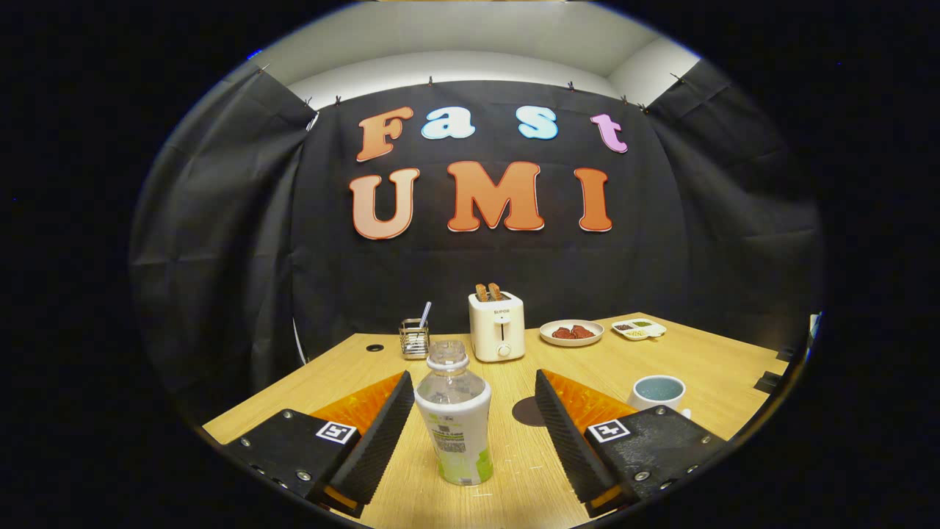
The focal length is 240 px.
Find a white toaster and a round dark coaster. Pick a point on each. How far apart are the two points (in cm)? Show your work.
White toaster: at (497, 318), depth ≈ 50.0 cm
Round dark coaster: at (526, 414), depth ≈ 30.5 cm
Gap across the image ≈ 14.2 cm
Depth gap = 50.0 − 30.5 = 19.5 cm
Total distance = √(gap across the image² + depth gap²) = √(14.2² + 19.5²) = 24.1 cm
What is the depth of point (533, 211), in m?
0.78
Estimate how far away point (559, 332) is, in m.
0.60
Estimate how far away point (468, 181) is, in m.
0.78
